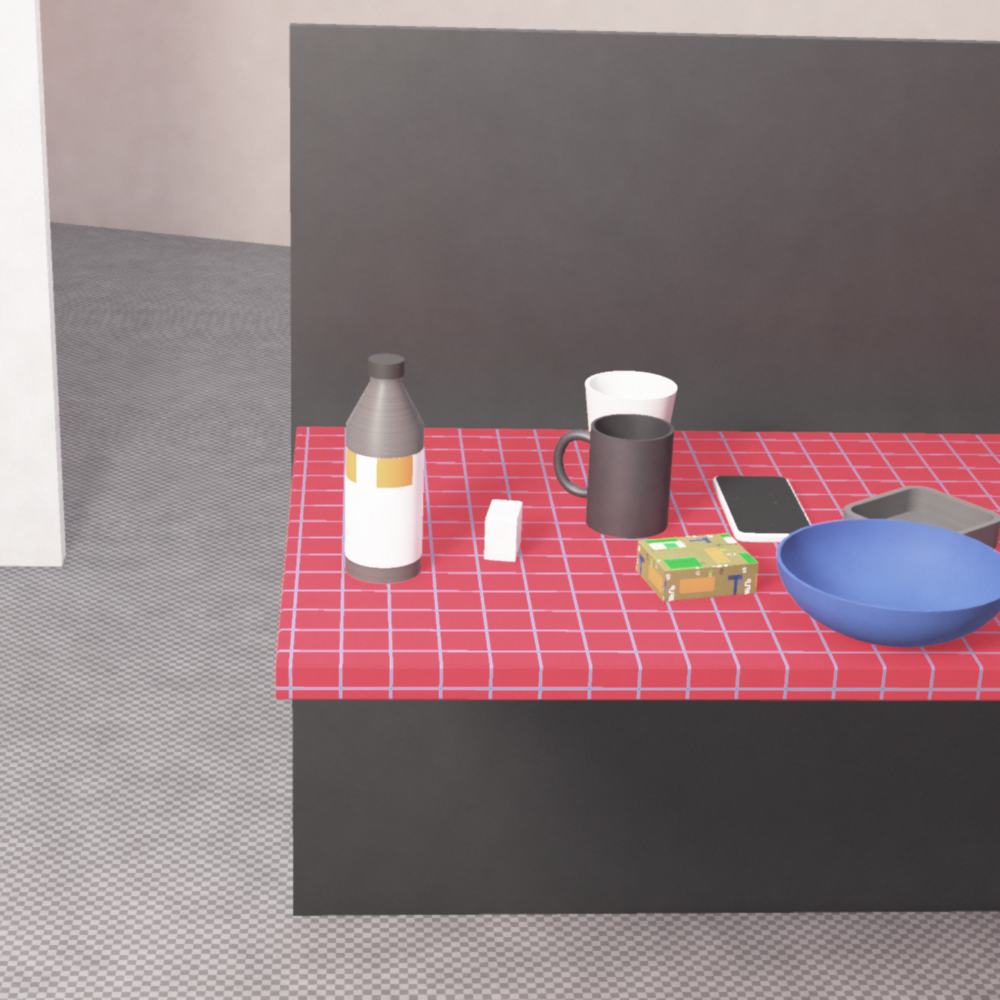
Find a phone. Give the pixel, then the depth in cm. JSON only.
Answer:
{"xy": [760, 507], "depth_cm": 187.0}

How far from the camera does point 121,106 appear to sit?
5377 millimetres

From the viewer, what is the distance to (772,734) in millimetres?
2362

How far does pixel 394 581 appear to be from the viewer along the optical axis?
66.89 inches

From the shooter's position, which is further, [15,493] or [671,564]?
[15,493]

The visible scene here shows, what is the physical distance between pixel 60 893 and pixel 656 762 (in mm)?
736

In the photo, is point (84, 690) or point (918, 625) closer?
point (918, 625)

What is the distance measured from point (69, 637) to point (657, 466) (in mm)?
1555

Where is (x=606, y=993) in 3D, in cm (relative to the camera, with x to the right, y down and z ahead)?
(12.0, 55.8, 228.6)

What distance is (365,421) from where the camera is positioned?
165.6 cm

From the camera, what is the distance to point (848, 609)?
156.4cm

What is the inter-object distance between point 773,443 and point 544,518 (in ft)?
1.077

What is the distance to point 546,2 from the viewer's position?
4.985 meters

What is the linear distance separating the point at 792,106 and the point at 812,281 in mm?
190

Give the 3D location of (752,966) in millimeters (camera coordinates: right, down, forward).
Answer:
(293, 541, 2345)

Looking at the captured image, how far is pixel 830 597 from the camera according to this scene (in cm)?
157.0

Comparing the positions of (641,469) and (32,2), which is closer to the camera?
(641,469)

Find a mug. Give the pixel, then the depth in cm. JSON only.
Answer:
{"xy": [623, 474], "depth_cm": 178.8}

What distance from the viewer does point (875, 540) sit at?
67.89 inches
